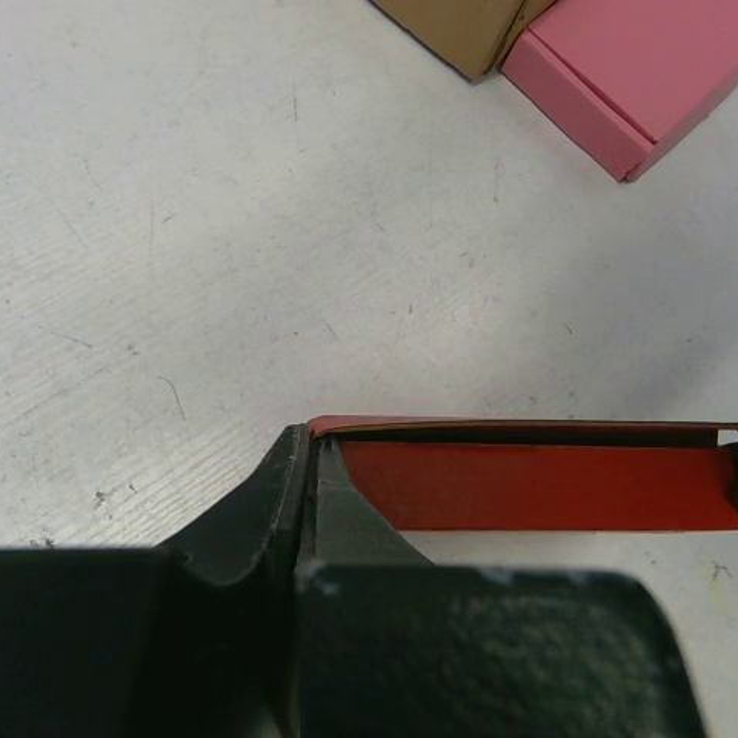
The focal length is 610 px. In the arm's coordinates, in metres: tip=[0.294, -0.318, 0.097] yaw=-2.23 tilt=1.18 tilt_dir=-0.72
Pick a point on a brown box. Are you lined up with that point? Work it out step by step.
Brown box: pixel (472, 34)
Where the gripper would land, going straight down: (287, 484)
Error right in the image ≈ 0.076 m
Error up in the image ≈ 0.202 m
Image right, in the arm's axes = (cos(yaw), sin(yaw)) = (cos(-2.23), sin(-2.23)) = (-0.612, -0.790)
Image up, in the arm's axes = (-sin(yaw), cos(yaw)) = (0.790, -0.612)
Move = error right * image right + error up * image up = 0.076 * (-0.612, -0.790) + 0.202 * (0.790, -0.612) = (0.113, -0.184) m
New position = tip + move = (0.294, -0.318) + (0.113, -0.184) = (0.407, -0.502) m
Distance to move = sqrt(0.113^2 + (-0.184)^2) = 0.216 m
Lined up (within 0.02 m)? 0.216 >= 0.02, so no
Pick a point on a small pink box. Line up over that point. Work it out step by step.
Small pink box: pixel (626, 73)
Where the gripper would land, going straight down: (287, 484)
Error right in the image ≈ 0.148 m
Error up in the image ≈ 0.187 m
Image right, in the arm's axes = (cos(yaw), sin(yaw)) = (cos(-2.23), sin(-2.23)) = (-0.612, -0.790)
Image up, in the arm's axes = (-sin(yaw), cos(yaw)) = (0.790, -0.612)
Move = error right * image right + error up * image up = 0.148 * (-0.612, -0.790) + 0.187 * (0.790, -0.612) = (0.057, -0.231) m
New position = tip + move = (0.294, -0.318) + (0.057, -0.231) = (0.351, -0.549) m
Distance to move = sqrt(0.057^2 + (-0.231)^2) = 0.238 m
Already lined up (within 0.02 m)? 0.238 >= 0.02, so no
